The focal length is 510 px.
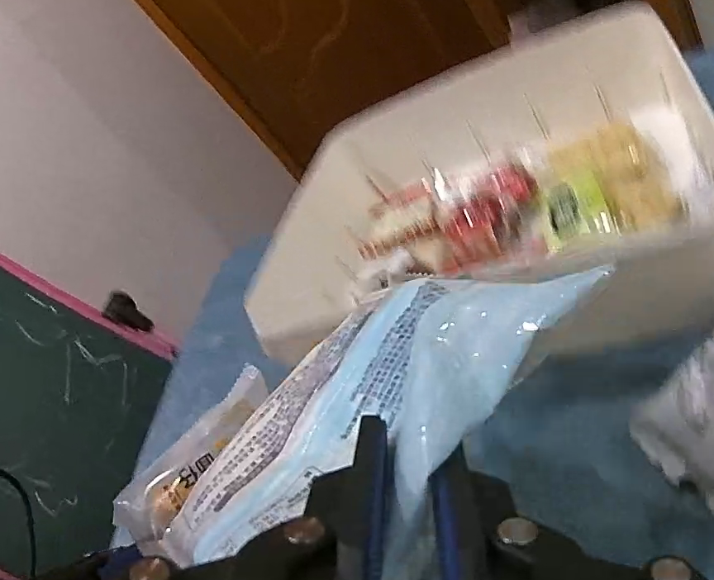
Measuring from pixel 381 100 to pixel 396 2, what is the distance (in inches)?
13.53

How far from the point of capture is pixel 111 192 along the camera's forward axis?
3.927ft

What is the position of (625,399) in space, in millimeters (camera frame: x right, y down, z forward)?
(135, 55, 224)

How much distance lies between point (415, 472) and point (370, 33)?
1509 millimetres

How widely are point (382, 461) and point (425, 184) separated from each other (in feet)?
1.342

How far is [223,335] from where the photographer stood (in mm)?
551

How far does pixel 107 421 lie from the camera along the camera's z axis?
76.1cm

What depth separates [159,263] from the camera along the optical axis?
1271mm

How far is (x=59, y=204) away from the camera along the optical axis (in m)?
1.060

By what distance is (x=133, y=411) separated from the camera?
2.605 feet

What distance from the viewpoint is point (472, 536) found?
76 mm

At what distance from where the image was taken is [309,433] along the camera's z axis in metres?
0.126

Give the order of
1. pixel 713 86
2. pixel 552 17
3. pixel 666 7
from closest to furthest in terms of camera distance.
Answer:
pixel 713 86, pixel 666 7, pixel 552 17

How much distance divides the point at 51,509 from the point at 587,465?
78.0 centimetres

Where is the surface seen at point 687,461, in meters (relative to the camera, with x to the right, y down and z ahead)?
(0.133, 0.070, 0.164)

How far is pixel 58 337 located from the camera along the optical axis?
2.527ft

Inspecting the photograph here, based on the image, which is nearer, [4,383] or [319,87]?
[4,383]

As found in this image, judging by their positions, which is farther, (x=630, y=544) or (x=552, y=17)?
(x=552, y=17)

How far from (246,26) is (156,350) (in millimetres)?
1095

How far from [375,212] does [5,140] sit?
1019 mm

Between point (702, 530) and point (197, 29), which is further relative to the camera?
point (197, 29)

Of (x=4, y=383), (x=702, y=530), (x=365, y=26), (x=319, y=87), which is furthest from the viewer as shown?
(x=319, y=87)

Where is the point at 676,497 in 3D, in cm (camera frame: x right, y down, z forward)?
(14.0, 9.3, 17.7)
